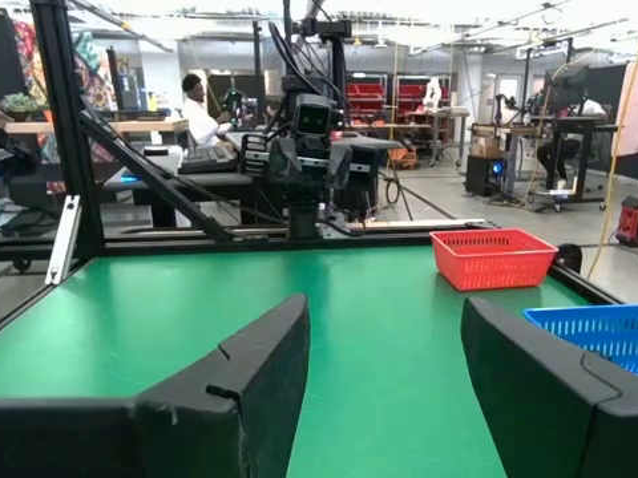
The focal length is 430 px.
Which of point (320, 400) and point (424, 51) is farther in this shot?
point (424, 51)

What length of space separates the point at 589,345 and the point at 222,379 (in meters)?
0.48

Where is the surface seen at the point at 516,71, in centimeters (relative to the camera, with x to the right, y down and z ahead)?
(213.0, -181.4, 448.7)

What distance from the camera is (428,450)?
1.149 feet

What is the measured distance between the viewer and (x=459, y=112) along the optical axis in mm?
4484

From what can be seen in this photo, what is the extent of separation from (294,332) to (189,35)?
466.7cm

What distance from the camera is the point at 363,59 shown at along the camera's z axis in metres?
4.43

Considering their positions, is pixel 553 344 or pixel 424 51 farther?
pixel 424 51

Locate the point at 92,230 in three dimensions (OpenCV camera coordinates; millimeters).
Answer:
(-394, -15, 773)

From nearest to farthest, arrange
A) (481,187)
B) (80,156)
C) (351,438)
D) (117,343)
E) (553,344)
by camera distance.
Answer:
(553,344)
(351,438)
(117,343)
(80,156)
(481,187)

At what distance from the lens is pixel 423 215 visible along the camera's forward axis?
10.832ft

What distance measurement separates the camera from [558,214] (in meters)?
3.40

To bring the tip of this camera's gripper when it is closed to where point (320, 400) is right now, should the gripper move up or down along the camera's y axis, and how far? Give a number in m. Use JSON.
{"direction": "down", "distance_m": 0.137}

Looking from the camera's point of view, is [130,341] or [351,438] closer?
[351,438]

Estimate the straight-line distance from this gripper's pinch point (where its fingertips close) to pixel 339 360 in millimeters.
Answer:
387

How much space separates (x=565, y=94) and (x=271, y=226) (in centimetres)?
401.9

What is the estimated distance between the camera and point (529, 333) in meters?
0.08

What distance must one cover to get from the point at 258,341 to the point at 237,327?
496mm

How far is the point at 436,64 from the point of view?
4495mm

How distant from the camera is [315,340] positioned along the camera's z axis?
1.697 ft

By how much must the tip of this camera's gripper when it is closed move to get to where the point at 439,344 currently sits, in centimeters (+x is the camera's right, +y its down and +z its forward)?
(12.6, 10.7, 39.6)

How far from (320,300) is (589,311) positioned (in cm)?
33.8

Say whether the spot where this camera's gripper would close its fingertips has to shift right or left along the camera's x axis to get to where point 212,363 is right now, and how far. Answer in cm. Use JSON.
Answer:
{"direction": "left", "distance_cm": 3.5}

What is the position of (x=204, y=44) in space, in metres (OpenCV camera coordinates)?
(-1.102, -1.875, 4.207)

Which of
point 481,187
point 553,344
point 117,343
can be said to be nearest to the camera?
point 553,344

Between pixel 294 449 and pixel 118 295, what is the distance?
41.7 centimetres

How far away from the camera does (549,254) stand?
2.071ft
